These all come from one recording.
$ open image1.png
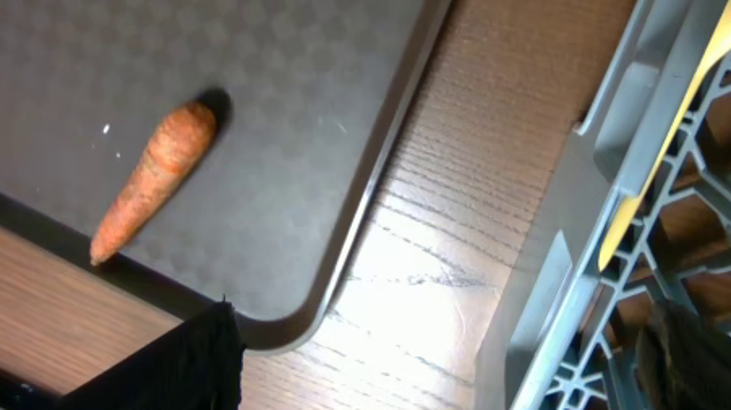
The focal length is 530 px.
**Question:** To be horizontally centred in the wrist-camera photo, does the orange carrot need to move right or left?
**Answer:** Right.

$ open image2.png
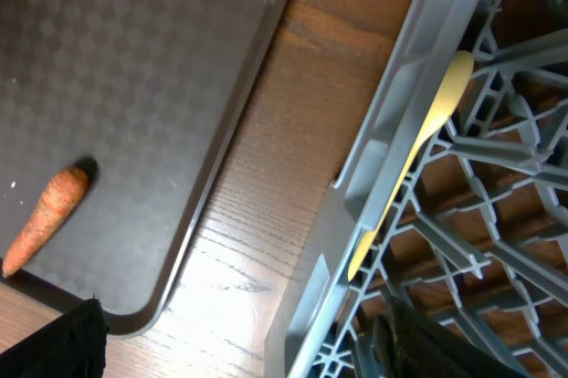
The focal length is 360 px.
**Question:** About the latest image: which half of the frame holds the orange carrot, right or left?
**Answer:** Left.

